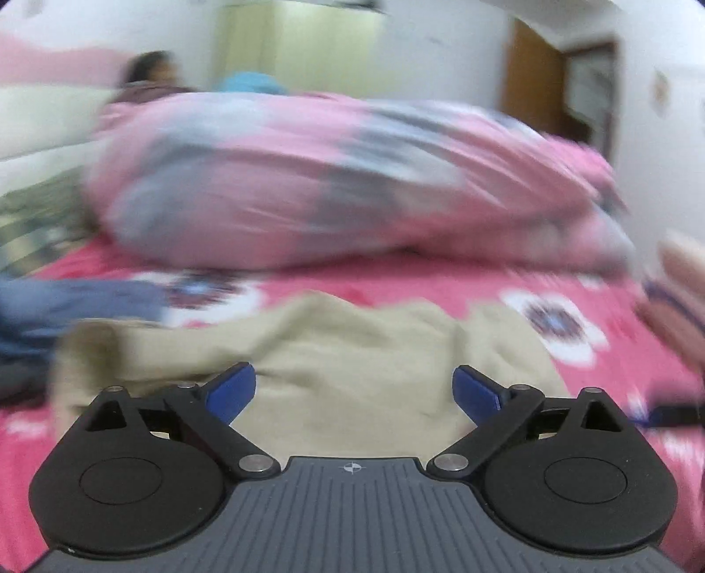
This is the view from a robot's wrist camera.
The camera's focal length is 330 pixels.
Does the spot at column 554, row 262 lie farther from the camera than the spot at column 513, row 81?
no
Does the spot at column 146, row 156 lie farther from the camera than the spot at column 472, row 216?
no
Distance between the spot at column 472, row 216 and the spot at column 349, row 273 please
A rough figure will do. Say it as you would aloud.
twenty-five centimetres
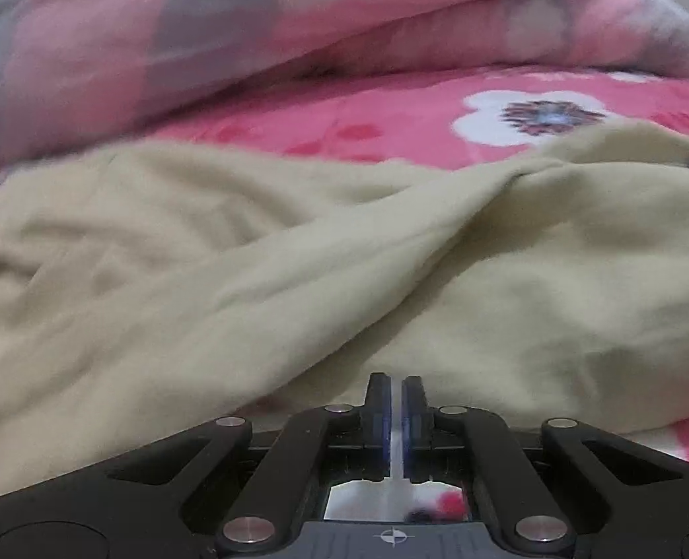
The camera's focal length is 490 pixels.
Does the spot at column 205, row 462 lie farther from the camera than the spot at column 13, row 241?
no
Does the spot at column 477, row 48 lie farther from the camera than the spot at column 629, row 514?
yes
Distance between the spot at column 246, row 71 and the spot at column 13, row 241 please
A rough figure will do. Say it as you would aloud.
thirty-six centimetres
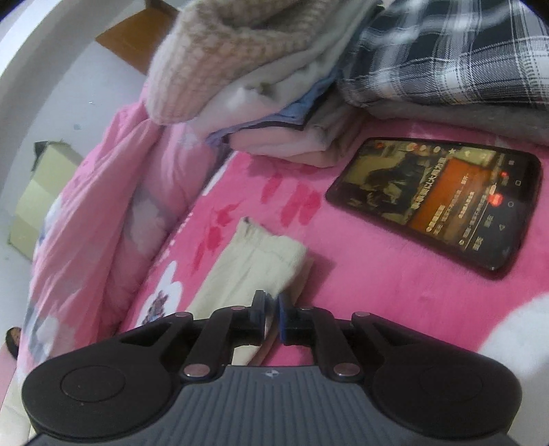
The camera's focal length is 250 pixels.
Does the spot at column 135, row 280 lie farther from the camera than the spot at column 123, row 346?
yes
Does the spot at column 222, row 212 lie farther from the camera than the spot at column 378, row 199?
yes
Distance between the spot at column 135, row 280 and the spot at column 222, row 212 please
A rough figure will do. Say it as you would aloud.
thirty-six centimetres
